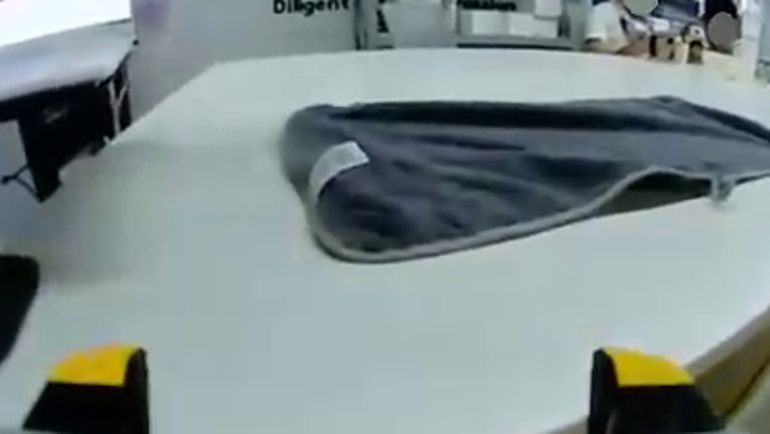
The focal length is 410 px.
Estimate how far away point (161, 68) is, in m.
2.460
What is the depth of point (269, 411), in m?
0.135
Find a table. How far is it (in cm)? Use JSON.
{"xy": [260, 363], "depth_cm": 15.8}
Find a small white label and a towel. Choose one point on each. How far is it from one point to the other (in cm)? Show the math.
Small white label: at (339, 163), depth ~ 27.9 cm
Towel: at (533, 163), depth ~ 32.2 cm
Difference across the image ~ 15.4 cm
Depth difference = 32.2 - 27.9 = 4.3 cm
Total distance = sqrt(difference across the image**2 + depth difference**2) = sqrt(15.4**2 + 4.3**2) = 16.0 cm
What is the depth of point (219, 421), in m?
0.127
